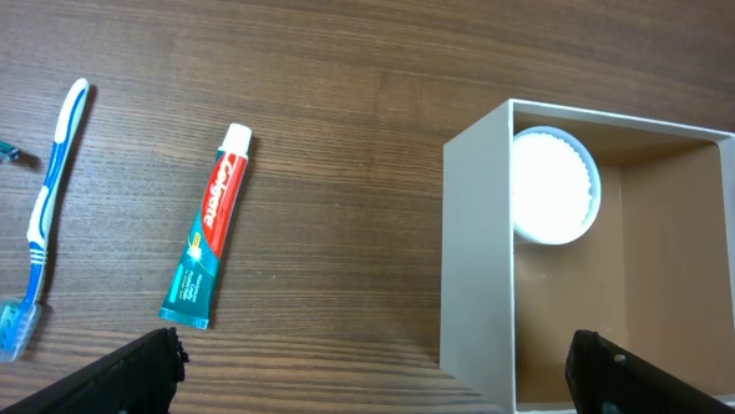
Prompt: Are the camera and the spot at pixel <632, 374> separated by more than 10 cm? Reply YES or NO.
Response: NO.

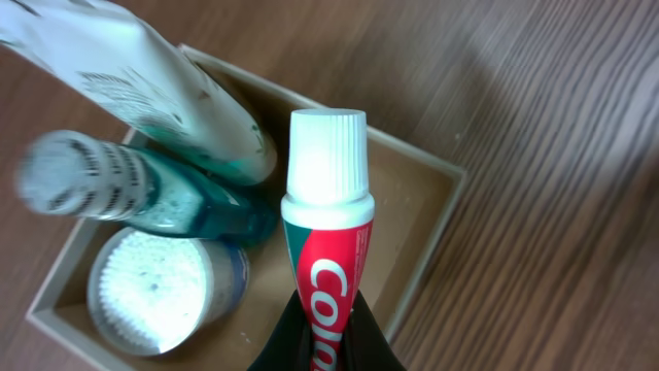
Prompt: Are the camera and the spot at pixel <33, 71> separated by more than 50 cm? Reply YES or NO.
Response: NO.

